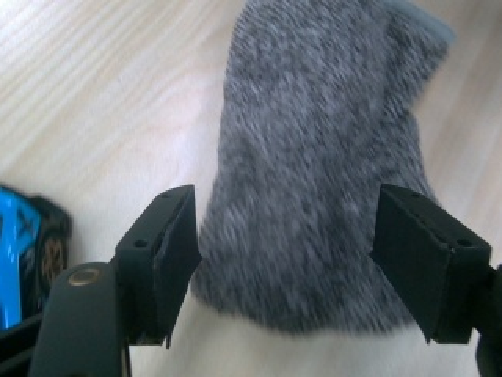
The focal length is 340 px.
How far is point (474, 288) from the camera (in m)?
0.069
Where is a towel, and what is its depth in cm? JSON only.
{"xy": [314, 157], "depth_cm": 14.6}
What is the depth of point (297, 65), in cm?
16.2
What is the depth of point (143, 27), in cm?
17.0
